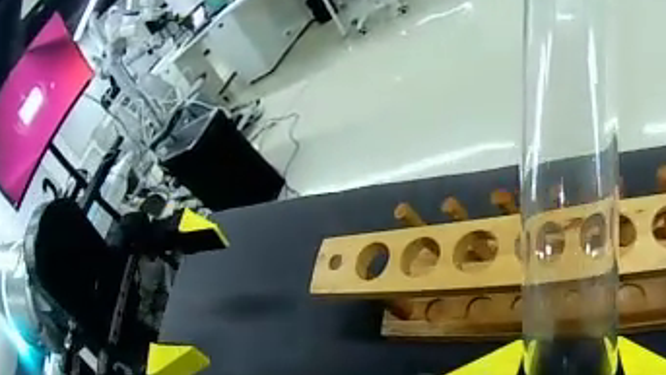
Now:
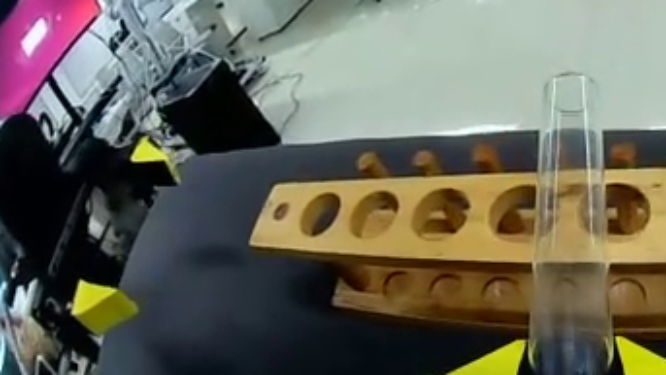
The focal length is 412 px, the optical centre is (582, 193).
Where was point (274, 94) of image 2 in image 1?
[273, 136]
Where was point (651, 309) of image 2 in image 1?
[650, 306]
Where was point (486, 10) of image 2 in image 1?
[470, 30]
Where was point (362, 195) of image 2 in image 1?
[406, 242]
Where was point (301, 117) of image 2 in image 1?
[303, 157]
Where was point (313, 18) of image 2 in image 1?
[302, 56]
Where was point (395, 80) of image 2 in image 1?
[391, 110]
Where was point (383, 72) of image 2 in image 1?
[378, 103]
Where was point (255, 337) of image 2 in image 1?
[311, 371]
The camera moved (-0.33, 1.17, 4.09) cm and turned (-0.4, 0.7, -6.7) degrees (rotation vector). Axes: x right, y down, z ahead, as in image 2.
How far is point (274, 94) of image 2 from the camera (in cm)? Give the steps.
Same point in image 1: (273, 136)
Lens distortion: too large to triangulate
Depth ≈ 190.8 cm
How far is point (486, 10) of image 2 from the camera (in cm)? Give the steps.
Same point in image 1: (470, 30)
Lens distortion: too large to triangulate
Depth ≈ 202.7 cm
